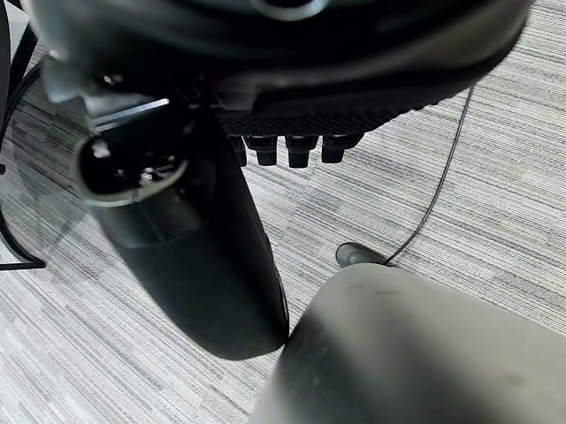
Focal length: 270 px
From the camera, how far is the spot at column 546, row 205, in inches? Estimated at 19.9in.
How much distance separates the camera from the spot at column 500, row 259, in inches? About 20.4in from the camera.
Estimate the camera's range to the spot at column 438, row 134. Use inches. It's about 22.3in away.
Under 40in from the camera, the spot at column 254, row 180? Yes.
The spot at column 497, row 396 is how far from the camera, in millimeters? The depth is 99mm.
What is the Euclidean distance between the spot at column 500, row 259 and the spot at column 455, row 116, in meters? 0.302m
